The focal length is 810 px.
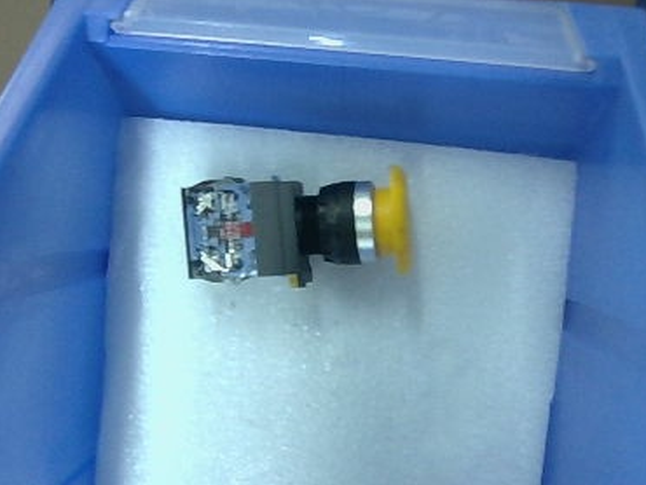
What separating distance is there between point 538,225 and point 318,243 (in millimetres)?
85

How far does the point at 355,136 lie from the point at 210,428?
4.89 inches

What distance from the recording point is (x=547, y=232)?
30.4cm

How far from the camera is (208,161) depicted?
0.310 metres

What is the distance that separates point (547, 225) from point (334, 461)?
0.119 metres

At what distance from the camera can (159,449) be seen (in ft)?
1.009

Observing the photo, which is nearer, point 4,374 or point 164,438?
point 4,374

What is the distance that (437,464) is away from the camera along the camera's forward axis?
11.96 inches

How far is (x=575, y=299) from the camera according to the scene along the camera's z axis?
291 millimetres

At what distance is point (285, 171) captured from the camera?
30.9cm

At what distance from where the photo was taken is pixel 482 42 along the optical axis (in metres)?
0.269

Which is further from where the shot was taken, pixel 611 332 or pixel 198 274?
pixel 198 274

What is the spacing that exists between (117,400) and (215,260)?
7.5 cm

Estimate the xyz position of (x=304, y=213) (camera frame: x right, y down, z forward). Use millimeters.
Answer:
(-6, -10, 279)

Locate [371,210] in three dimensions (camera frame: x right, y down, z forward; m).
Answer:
(0.016, -0.011, 0.274)

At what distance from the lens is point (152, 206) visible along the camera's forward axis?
0.310 metres

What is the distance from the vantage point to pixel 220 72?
28.1 centimetres

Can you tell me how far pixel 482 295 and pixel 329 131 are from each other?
0.084 metres

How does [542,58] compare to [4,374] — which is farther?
[542,58]

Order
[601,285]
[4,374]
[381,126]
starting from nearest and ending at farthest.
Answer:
[4,374] < [601,285] < [381,126]

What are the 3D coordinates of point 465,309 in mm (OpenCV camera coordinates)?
(53, 25, 304)

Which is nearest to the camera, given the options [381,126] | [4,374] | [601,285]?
[4,374]

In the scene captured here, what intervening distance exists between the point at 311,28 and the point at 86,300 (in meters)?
0.127
